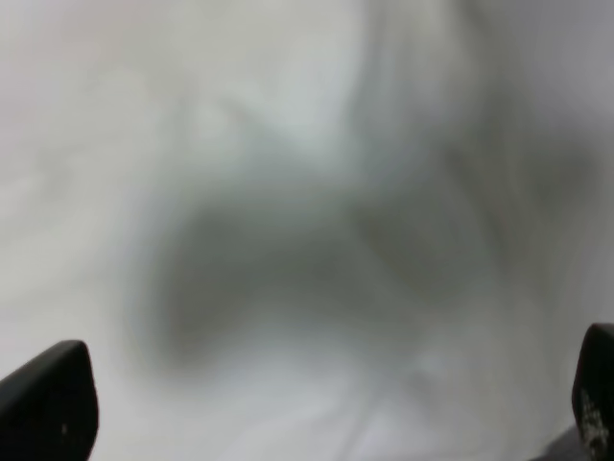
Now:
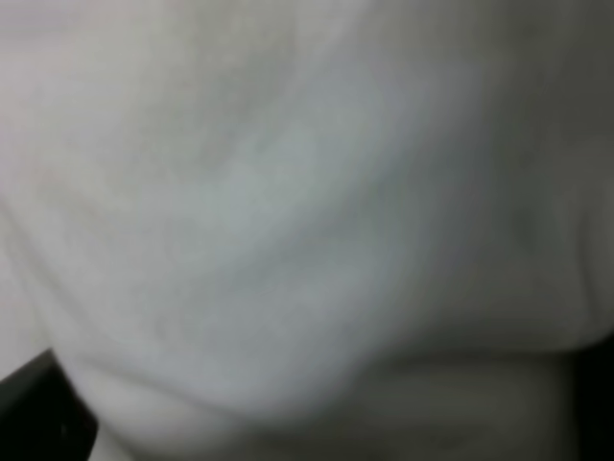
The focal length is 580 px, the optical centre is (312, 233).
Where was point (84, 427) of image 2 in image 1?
on the gripper
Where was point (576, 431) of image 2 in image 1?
on the gripper
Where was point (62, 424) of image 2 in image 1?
on the gripper
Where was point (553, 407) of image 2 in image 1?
on the gripper
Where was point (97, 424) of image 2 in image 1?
on the gripper
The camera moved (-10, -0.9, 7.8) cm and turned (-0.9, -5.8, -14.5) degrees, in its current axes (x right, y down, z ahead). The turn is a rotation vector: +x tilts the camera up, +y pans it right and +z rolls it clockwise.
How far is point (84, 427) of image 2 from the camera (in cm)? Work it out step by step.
In image 1: it moves with the camera, so can't triangulate
Depth ≈ 9.0 cm
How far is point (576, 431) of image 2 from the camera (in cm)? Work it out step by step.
In image 1: it moves with the camera, so can't triangulate
Depth ≈ 9.7 cm
